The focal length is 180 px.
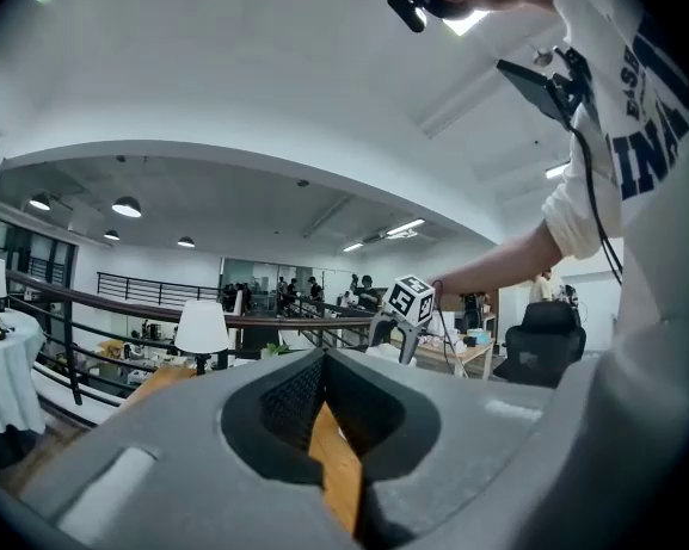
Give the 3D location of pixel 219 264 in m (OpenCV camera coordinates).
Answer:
(-4.277, -0.324, 5.342)

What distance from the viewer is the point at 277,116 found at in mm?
1196

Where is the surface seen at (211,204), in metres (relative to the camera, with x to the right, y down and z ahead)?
(-3.802, -2.011, 4.186)

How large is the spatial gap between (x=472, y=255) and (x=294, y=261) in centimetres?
541.0

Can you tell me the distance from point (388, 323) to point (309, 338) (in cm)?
354.5

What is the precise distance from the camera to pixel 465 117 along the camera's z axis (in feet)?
6.000

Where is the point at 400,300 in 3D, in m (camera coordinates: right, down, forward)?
(0.115, 0.052, 0.365)

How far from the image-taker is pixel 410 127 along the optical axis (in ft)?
6.635

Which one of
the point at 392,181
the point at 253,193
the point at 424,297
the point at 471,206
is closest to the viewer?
the point at 424,297

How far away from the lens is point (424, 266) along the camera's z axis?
5.204 m

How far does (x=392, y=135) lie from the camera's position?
72.70 inches

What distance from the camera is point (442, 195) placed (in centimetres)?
214.3

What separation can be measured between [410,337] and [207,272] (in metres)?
6.719

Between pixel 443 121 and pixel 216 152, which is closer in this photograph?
pixel 216 152

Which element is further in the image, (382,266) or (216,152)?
(382,266)

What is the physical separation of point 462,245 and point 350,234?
3.696 m

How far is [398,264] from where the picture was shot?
594.1 cm

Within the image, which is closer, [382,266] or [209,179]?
[209,179]

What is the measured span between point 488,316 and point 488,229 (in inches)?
79.95

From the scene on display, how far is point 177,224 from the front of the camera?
4389mm

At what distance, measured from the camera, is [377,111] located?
1779 millimetres

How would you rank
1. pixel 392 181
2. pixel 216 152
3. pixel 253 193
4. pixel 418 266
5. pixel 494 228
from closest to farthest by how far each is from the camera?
pixel 216 152 < pixel 392 181 < pixel 494 228 < pixel 253 193 < pixel 418 266

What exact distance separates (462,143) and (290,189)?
3680 millimetres
